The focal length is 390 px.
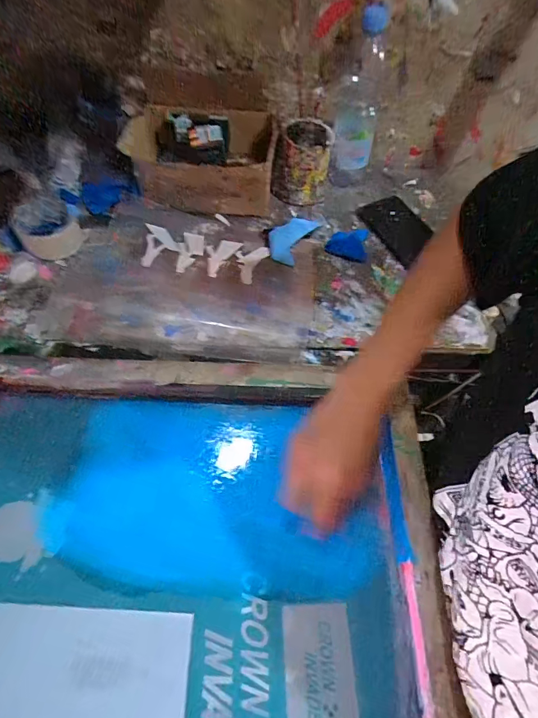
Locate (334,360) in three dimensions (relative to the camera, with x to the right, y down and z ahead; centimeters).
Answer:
(8.4, 0.2, 50.4)

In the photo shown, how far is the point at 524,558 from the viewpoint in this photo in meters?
0.232

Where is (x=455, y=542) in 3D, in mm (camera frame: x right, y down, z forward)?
(138, 136, 289)

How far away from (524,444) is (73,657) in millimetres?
391

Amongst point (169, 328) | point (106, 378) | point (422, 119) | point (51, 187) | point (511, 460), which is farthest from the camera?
point (422, 119)

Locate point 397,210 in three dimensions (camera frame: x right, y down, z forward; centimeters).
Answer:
(20.6, -23.7, 62.3)

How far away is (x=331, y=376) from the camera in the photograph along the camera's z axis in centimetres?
43.5

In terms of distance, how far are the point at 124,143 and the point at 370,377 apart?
476 mm

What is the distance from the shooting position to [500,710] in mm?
247

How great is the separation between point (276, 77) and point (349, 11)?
13.0 centimetres

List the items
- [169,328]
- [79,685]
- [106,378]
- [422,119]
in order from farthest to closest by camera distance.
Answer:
1. [422,119]
2. [169,328]
3. [106,378]
4. [79,685]

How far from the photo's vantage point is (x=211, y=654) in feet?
1.104

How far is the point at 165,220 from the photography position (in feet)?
1.952

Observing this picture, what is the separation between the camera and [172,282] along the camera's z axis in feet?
1.781

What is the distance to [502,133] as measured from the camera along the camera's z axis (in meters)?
0.633

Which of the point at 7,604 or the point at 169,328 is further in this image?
the point at 169,328

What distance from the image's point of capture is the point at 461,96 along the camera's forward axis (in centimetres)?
58.2

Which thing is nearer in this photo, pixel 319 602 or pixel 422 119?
pixel 319 602

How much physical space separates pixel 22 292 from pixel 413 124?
64.6 centimetres

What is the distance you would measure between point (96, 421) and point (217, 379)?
0.478 ft

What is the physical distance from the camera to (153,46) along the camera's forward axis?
21.20 inches

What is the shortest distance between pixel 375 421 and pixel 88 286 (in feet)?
1.355

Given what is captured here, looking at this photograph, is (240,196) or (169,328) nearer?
(169,328)
